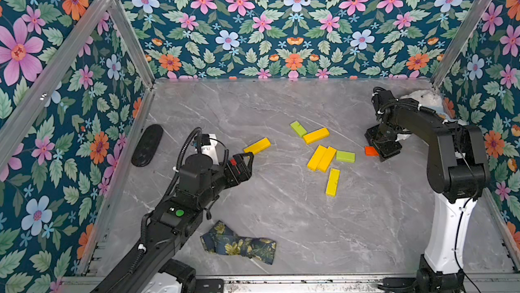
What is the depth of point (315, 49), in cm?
115.9
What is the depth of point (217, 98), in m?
1.169
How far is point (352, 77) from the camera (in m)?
1.261
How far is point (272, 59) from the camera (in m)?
1.182
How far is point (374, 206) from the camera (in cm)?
90.0
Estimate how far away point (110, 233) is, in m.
0.857
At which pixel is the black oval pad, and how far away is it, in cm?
(150, 136), 101.9 cm
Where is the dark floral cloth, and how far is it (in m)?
(220, 238), 0.807 m
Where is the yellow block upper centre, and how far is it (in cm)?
(321, 133), 105.6 cm
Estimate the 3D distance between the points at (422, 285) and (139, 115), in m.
1.071
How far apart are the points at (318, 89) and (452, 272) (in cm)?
72.8
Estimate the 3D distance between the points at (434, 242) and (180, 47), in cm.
100.7
